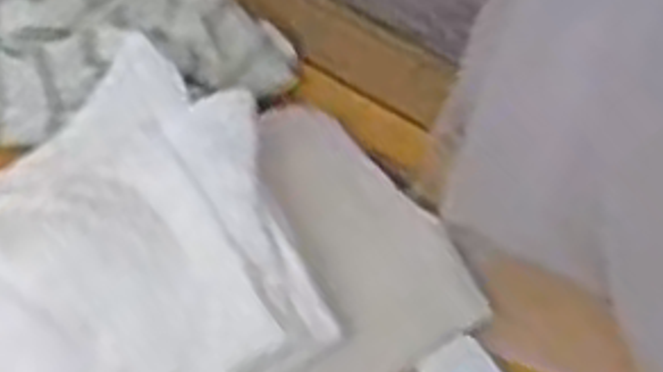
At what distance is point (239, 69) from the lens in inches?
37.09

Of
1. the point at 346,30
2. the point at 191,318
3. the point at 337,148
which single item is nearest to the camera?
the point at 191,318

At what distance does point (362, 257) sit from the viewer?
2.949ft

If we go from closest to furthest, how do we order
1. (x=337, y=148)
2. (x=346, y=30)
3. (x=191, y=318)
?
(x=191, y=318) → (x=337, y=148) → (x=346, y=30)

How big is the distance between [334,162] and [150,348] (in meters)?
0.19

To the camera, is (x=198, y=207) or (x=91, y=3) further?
(x=91, y=3)

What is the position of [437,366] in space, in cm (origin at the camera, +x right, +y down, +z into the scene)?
(6.7, 11.6, 86.9)

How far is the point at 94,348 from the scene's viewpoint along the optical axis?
0.81 metres

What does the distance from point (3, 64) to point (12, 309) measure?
0.20 metres

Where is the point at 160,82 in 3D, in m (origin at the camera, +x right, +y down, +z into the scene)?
(-0.116, -0.070, 0.899)

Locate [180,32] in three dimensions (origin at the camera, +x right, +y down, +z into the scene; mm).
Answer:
(-107, -108, 938)

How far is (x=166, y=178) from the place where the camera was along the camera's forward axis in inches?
34.29

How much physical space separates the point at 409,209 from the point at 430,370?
11.3 cm

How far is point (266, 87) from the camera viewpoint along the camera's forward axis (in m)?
0.94

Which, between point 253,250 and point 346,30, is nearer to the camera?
point 253,250

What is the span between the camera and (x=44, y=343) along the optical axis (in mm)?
803

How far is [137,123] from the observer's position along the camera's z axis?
89.7 centimetres

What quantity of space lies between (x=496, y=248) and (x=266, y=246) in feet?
0.49

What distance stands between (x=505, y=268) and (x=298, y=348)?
14.5 cm

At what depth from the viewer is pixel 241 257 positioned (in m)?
0.85

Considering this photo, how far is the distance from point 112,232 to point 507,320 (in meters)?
0.26

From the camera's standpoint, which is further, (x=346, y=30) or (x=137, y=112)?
(x=346, y=30)

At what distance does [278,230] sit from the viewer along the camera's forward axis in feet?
2.83
